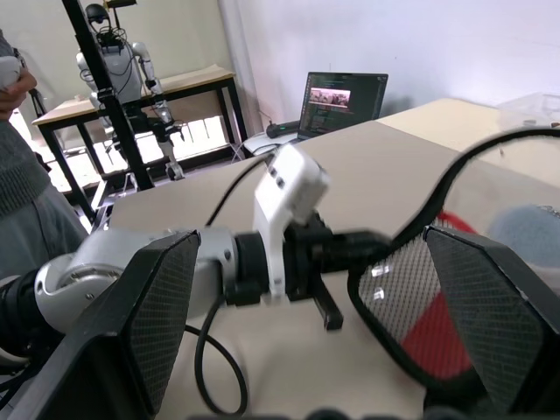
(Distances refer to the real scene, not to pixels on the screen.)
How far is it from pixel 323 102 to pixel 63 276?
104.7 centimetres

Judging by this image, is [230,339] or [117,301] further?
[230,339]

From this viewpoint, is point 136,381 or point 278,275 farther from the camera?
point 278,275

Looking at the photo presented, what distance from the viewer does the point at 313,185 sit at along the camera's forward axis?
8.32 inches

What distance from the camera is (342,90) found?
42.42 inches

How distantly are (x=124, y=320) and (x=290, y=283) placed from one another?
0.19 meters

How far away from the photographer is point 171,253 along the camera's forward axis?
3.20 inches

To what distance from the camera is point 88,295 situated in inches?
8.53

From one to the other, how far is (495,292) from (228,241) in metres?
0.18

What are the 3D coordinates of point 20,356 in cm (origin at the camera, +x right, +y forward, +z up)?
(-18.1, 24.2, -10.5)

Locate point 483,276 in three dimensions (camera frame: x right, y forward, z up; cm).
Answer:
(4.6, 7.6, -1.5)

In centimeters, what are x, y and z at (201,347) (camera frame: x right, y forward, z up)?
(-6.0, 28.0, -11.3)

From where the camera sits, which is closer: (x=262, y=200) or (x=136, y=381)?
(x=136, y=381)

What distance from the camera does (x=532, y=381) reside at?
0.205 ft

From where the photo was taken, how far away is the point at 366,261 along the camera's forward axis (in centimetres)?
26.0

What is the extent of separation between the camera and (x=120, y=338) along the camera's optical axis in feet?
0.19

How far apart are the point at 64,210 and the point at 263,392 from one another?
780 mm

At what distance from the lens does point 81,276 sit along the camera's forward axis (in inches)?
8.48

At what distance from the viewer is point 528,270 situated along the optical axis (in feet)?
0.23

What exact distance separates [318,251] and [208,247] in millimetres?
77

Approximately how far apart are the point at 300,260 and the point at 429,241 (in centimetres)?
14.1
